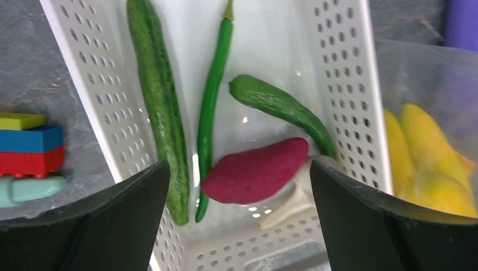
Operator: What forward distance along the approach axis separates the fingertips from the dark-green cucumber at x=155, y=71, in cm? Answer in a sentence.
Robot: Along the tool axis, the dark-green cucumber at x=155, y=71 sits beyond the tool tip by 9.3 centimeters.
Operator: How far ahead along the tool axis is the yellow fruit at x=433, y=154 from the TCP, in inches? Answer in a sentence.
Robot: Measured along the approach axis, the fingertips are short of the yellow fruit at x=433, y=154 by 2.2 inches.
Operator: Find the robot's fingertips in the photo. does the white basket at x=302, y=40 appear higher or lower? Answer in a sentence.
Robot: In the photo, the white basket at x=302, y=40 appears higher than the robot's fingertips.
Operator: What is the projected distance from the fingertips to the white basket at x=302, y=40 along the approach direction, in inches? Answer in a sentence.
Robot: The forward offset of the white basket at x=302, y=40 from the gripper's fingertips along the approach axis is 6.1 inches.
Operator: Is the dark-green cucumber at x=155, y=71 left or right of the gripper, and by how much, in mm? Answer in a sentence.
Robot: The horizontal offset in the image from the tool tip to the dark-green cucumber at x=155, y=71 is 72 millimeters to the left.
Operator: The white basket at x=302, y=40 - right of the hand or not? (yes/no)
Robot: yes
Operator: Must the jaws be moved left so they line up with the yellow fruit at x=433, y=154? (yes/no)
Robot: no
